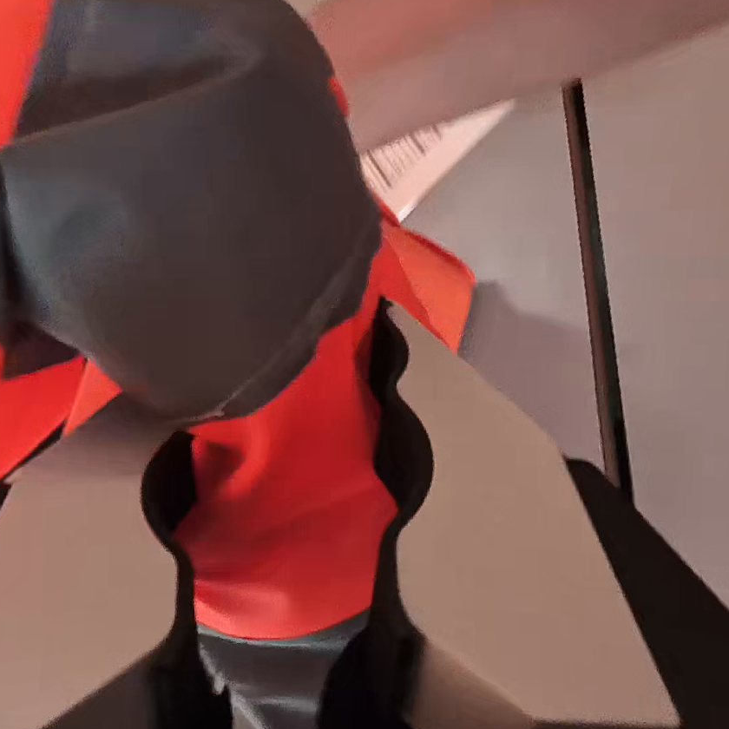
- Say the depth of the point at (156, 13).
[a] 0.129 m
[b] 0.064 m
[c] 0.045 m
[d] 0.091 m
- d
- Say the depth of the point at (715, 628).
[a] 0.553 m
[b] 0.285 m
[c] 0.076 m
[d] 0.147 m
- c
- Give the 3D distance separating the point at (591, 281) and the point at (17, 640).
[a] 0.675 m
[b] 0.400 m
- a
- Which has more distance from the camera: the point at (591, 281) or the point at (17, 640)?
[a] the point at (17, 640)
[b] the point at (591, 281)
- b
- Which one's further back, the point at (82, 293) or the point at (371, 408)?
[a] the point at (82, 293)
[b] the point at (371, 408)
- b
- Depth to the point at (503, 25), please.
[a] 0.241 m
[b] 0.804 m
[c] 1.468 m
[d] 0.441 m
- a
